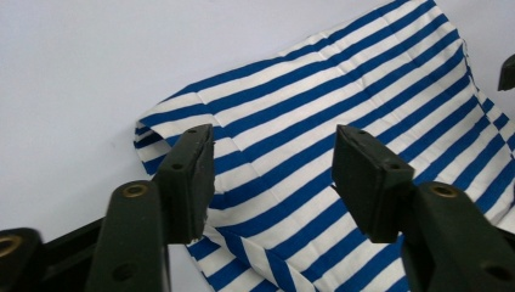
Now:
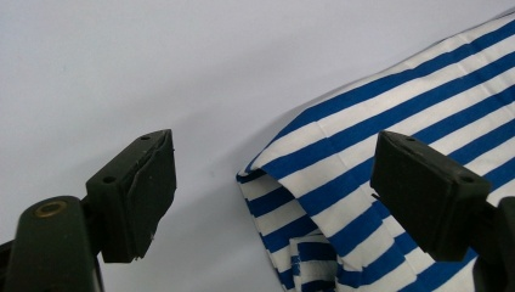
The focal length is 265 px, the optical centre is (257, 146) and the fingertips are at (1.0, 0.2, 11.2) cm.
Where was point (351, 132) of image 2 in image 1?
[226, 100]
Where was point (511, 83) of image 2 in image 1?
[358, 64]
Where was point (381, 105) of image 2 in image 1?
[254, 81]
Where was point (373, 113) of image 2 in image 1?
[246, 87]
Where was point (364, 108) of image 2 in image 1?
[239, 84]
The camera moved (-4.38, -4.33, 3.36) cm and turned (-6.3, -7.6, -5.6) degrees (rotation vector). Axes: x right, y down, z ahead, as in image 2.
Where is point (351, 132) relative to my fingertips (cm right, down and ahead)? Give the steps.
Match in image 1: (226, 100)
Lens distortion: small
Corrected for the turn = (226, 100) rotated by (6.3, 7.6, 5.6) degrees = (267, 68)
Shift in x = 267 − 351 = -84 px
Pixels from centre = 267 − 257 = 10 px
Depth = (focal length × move right − pixels from centre × move ahead) ÷ shift = (265 × (-4.38) − 10 × 3.36) ÷ (-84) = (-1160.7 − 33.6) ÷ (-84) = -1194.3 ÷ (-84) = 14.2 cm
Right of the camera = (x − centre x) × depth ÷ focal length = (351 − 257) × 14.2 ÷ 265 = 5.0 cm
Down from the camera = (y − centre y) × depth ÷ focal length = (132 − 146) × 14.2 ÷ 265 = -0.8 cm
From the fingertips = (right, down, depth) − fingertips = (5.0, -0.8, 14.2) − (1.0, 0.2, 11.2) = (4.0, -1.0, 3.0) cm
Between the fingers? no
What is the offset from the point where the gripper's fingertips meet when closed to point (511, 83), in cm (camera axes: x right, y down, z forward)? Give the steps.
Match in image 1: (358, 64)
Lens distortion: small
Corrected for the turn = (358, 64) rotated by (6.3, 7.6, 5.6) degrees = (416, 37)
Shift in x = 416 − 511 = -95 px
Pixels from centre = 416 − 257 = 159 px
Depth = (focal length × move right − pixels from centre × move ahead) ÷ shift = (265 × (-4.38) − 159 × 3.36) ÷ (-95) = (-1160.7 − 534.24) ÷ (-95) = -1694.94 ÷ (-95) = 17.8 cm
Right of the camera ≈ 17.3 cm
Down from the camera ≈ -4.3 cm
From the fingertips = (right, down, depth) − fingertips = (17.3, -4.3, 17.8) − (1.0, 0.2, 11.2) = (16.3, -4.5, 6.6) cm
Between the fingers? no
